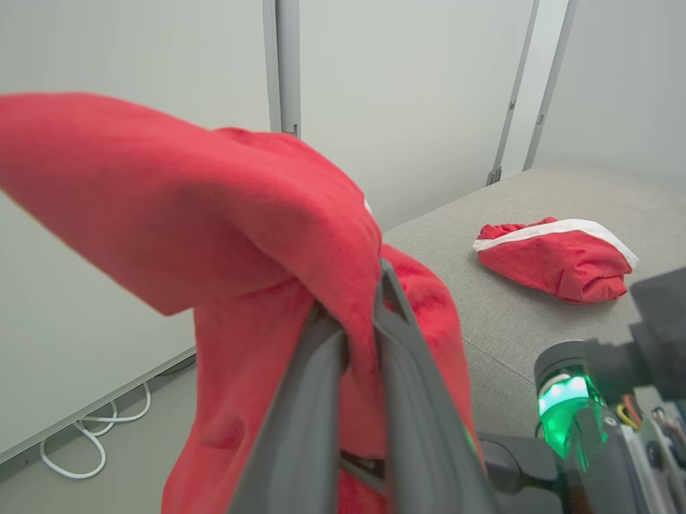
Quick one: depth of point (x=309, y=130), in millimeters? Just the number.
761
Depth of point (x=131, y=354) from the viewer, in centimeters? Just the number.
67.9
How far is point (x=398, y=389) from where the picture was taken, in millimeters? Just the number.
66
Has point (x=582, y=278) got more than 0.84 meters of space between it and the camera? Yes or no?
no
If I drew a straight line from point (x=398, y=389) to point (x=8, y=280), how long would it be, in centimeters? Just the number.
64.2
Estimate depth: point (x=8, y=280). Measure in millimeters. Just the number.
498
